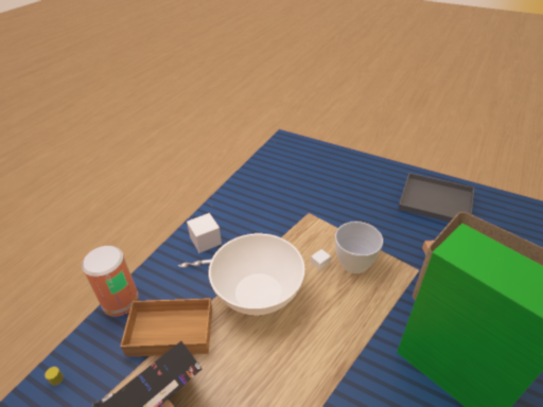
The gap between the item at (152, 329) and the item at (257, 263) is 1.8 cm.
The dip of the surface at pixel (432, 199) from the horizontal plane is 0 degrees.
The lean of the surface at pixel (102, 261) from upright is 90 degrees.
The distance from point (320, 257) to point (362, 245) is 9.1 cm.
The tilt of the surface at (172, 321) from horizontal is 0 degrees.
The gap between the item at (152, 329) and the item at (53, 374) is 9.6 cm.
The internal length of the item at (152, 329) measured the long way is 13.3 cm.
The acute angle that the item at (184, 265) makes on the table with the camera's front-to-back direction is 82 degrees.
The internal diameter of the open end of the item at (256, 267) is 16.2 cm.
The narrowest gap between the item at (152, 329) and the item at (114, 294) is 0.9 cm.
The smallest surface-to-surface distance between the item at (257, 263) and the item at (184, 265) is 4.8 cm.
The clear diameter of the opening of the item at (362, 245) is 8.5 cm.
